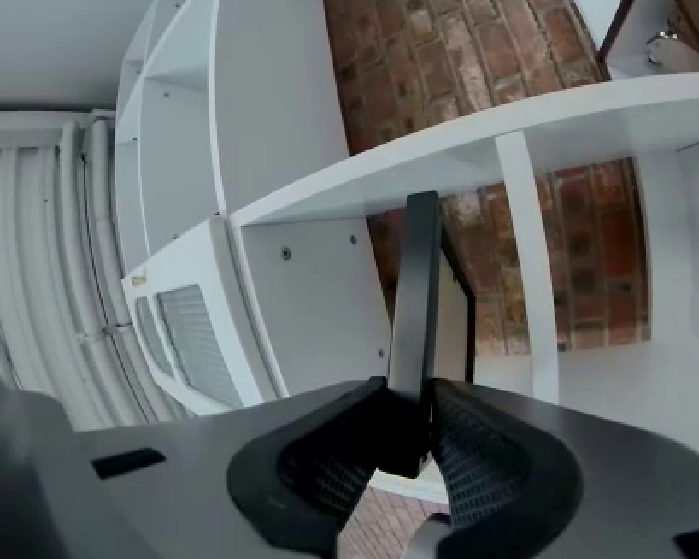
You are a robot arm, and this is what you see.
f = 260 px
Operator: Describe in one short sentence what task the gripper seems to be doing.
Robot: The gripper seems to be placing a dark-framed object on a white shelf or taking it off.
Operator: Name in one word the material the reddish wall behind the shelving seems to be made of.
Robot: Brick
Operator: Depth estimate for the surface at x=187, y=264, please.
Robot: about 11.9 inches
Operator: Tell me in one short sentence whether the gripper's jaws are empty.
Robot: No, the jaws are holding a dark-edged object.
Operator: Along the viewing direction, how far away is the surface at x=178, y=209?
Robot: about 19.5 inches
